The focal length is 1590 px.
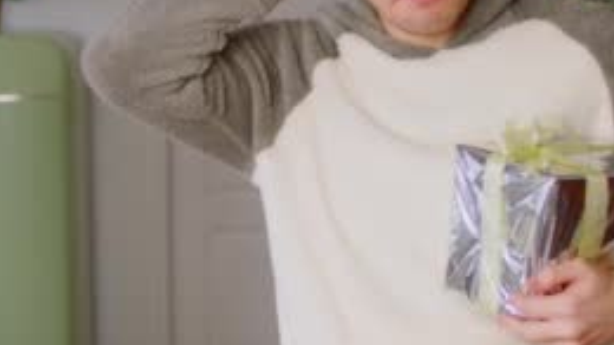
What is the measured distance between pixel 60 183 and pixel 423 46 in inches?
139

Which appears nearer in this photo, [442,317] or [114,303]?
[442,317]

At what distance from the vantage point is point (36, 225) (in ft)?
16.6

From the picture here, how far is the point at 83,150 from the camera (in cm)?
544

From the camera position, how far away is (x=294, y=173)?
166 centimetres

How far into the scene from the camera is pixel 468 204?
1488mm

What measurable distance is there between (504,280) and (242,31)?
43cm

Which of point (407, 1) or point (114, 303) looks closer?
point (407, 1)

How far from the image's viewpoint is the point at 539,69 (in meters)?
1.62

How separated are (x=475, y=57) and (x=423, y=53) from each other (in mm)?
56

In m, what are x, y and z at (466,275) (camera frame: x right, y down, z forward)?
(0.15, 0.10, 1.50)

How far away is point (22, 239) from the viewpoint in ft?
16.5

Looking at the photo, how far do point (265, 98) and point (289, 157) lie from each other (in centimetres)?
7

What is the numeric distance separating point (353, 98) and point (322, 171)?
91mm

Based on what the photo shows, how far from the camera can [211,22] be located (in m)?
1.61

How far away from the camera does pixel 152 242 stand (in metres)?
5.56

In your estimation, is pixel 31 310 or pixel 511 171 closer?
pixel 511 171

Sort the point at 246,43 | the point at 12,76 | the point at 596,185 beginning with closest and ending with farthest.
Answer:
the point at 596,185 → the point at 246,43 → the point at 12,76

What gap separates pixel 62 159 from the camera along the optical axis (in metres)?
5.07

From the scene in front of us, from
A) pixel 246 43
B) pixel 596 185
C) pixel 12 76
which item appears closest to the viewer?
pixel 596 185

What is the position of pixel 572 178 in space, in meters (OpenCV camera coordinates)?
(0.23, 0.01, 1.40)

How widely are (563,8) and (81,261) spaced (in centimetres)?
397

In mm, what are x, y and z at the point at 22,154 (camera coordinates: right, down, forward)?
(-899, -56, 5006)
